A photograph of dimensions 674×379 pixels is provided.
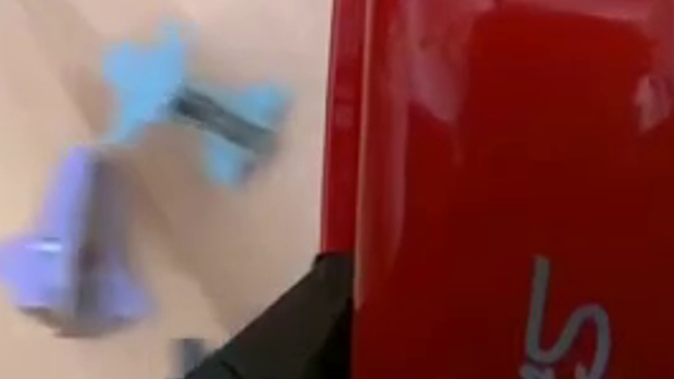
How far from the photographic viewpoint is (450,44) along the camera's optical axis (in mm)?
60

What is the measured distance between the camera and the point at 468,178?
62 mm

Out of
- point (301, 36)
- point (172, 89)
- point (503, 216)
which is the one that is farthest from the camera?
point (301, 36)

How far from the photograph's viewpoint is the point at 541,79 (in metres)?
0.060

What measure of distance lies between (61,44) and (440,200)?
0.783 feet

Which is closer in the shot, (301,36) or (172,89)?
(172,89)

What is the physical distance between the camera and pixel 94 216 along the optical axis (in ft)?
0.873

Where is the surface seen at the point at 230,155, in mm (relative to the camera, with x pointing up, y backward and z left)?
(11, -259, 32)

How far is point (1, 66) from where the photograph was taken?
0.915ft

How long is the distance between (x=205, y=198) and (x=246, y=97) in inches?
1.35

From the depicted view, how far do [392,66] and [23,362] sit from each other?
24.1 cm

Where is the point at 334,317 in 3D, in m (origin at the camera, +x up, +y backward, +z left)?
(-0.013, -0.085, 0.000)

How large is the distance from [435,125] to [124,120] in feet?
0.576

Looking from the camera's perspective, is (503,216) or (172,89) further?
(172,89)

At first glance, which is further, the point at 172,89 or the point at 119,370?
the point at 119,370

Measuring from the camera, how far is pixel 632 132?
60mm

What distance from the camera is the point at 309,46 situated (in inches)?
10.28

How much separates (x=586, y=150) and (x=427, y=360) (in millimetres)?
22

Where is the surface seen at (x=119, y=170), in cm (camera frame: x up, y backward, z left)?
(0.6, -26.9, 6.9)

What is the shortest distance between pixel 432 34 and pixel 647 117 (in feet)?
0.057

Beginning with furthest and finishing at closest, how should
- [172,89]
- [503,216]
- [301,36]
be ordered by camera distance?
[301,36] → [172,89] → [503,216]

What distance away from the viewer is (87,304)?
0.263m

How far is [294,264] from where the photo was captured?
0.846 feet
